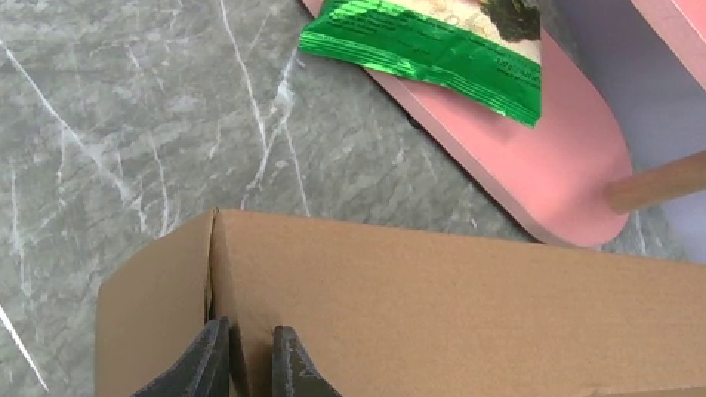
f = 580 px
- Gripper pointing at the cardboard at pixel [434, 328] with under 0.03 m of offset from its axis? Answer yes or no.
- No
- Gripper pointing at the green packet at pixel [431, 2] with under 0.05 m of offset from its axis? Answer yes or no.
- No
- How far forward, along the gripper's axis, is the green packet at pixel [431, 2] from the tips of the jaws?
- 0.286 m
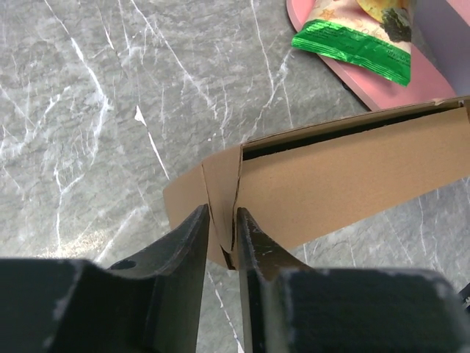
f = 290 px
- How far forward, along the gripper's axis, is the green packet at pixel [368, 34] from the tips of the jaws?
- 0.324 m
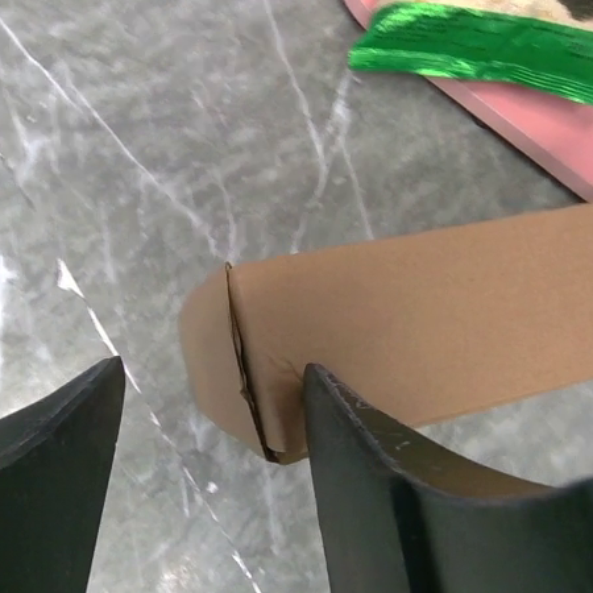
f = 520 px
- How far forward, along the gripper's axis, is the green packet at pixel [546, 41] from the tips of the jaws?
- 0.260 m
